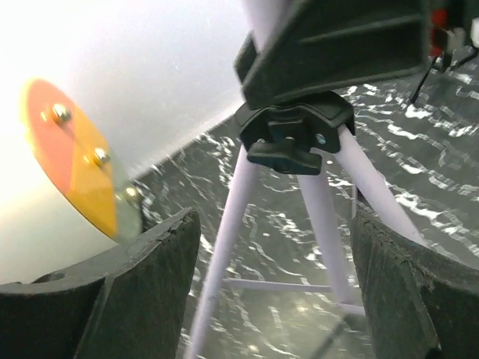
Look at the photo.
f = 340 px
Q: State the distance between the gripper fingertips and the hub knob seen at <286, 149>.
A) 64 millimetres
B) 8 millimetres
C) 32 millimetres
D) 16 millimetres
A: C
